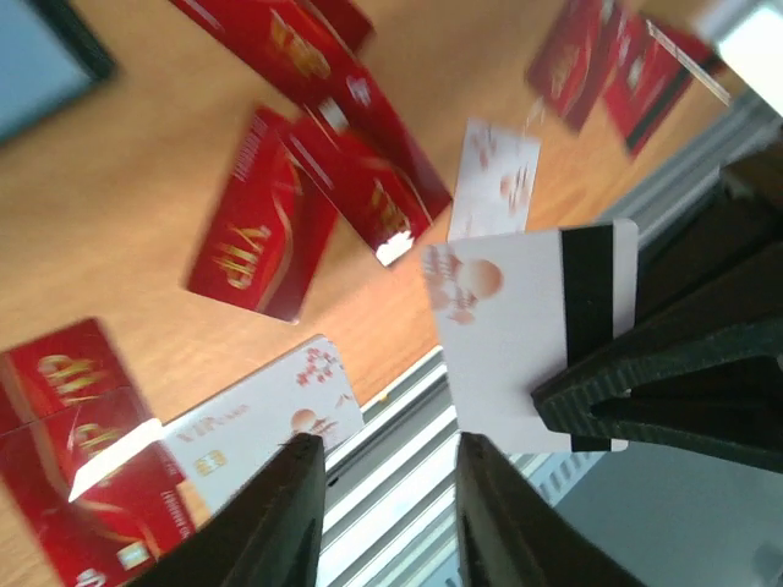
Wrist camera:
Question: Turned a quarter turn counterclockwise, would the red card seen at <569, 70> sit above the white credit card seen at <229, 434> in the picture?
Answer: yes

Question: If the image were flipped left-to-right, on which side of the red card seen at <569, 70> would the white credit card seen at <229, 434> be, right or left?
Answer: right

